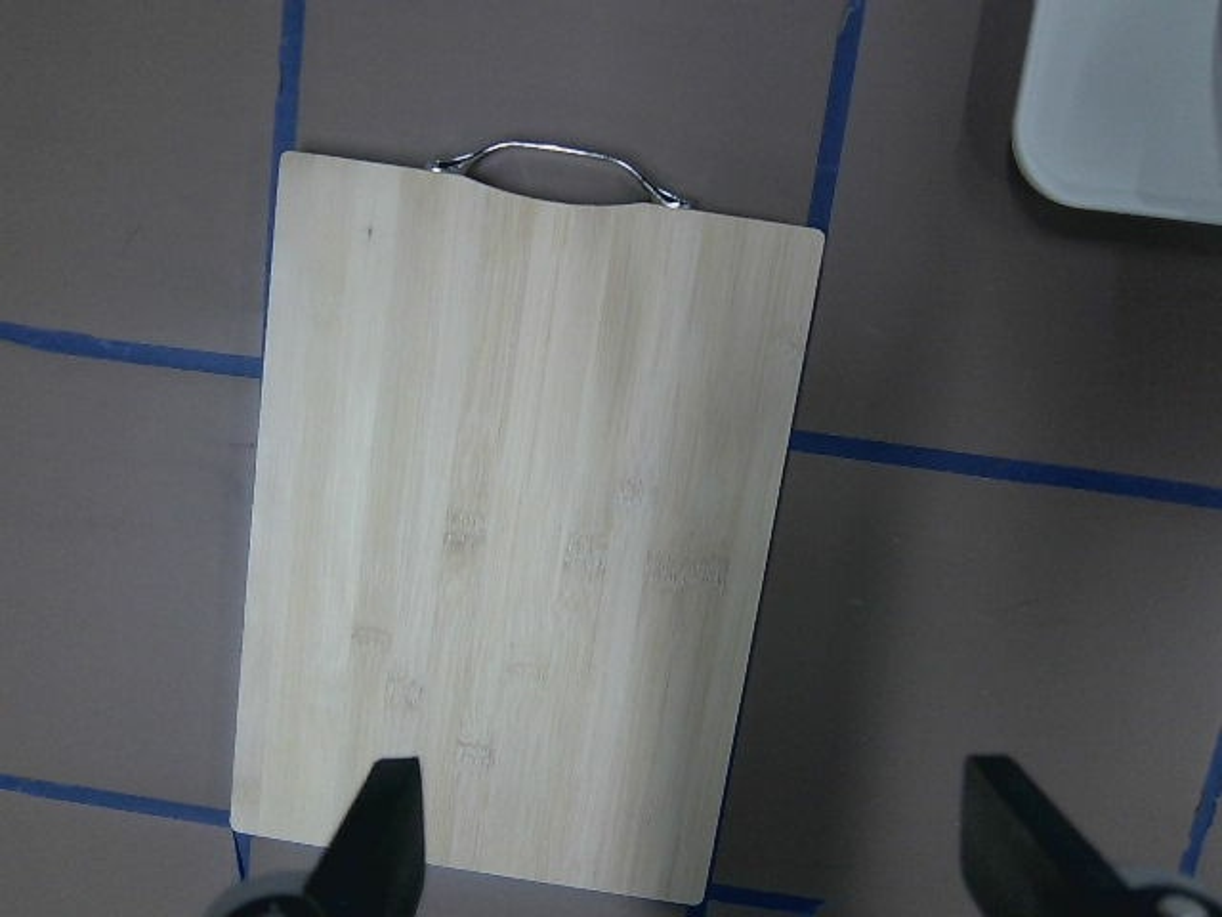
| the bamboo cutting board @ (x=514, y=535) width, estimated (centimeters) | 24.0 |
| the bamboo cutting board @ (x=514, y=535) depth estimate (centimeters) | 40.9 |
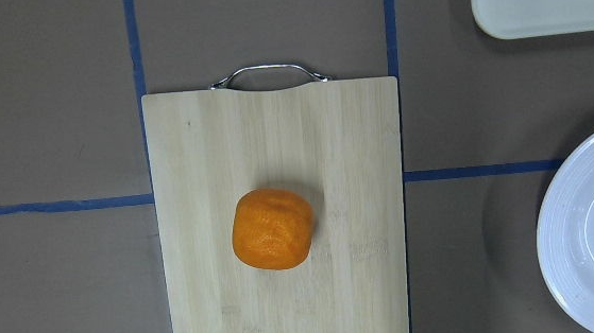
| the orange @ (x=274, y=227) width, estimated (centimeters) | 6.9 |
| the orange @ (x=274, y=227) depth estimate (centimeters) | 41.9 |
